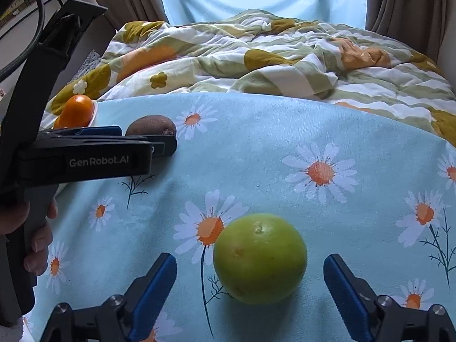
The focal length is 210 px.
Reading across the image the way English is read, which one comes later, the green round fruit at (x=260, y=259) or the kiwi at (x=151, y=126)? The green round fruit.
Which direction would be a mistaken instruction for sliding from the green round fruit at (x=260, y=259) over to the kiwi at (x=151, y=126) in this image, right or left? Right.
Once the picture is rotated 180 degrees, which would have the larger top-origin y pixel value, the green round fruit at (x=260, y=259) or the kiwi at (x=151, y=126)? The kiwi.
